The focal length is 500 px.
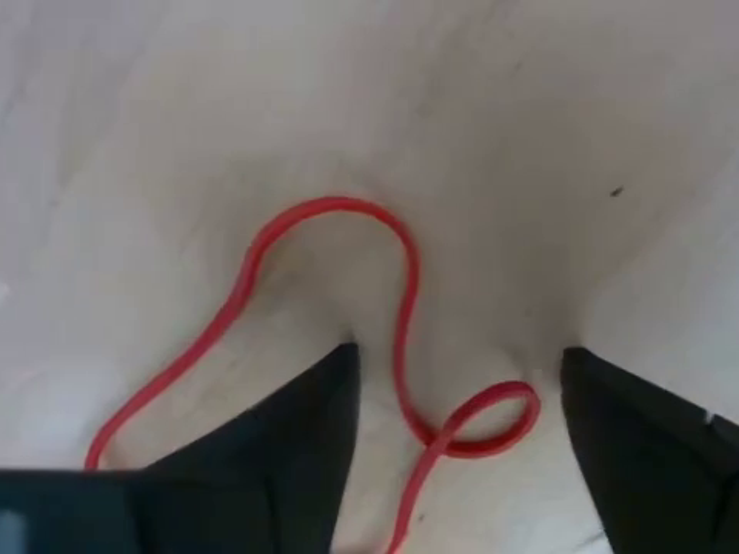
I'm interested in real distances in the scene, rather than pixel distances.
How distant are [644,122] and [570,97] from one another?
0.012 metres

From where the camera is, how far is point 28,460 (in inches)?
4.44

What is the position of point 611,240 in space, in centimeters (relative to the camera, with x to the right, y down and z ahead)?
(3.9, -0.6, 7.8)

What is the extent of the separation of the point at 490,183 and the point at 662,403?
0.141 ft

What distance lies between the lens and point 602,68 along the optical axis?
0.227 feet

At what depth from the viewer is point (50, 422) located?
4.22 inches

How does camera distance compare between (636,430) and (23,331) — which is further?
(23,331)

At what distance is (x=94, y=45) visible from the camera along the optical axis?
77mm

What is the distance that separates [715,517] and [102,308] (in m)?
0.101

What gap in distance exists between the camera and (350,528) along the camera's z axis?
10.9 cm

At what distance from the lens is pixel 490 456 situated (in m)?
0.097

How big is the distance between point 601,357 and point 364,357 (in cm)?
4.3

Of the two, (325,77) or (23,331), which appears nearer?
(325,77)

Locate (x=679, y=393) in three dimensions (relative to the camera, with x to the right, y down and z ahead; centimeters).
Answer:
(5.7, 2.1, 8.8)

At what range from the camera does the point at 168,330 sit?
9.5cm

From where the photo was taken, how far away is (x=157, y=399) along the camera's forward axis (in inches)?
4.01

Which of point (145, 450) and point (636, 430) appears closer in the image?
point (636, 430)

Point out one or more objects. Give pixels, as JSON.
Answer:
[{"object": "red rubber band", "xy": [402, 333]}]
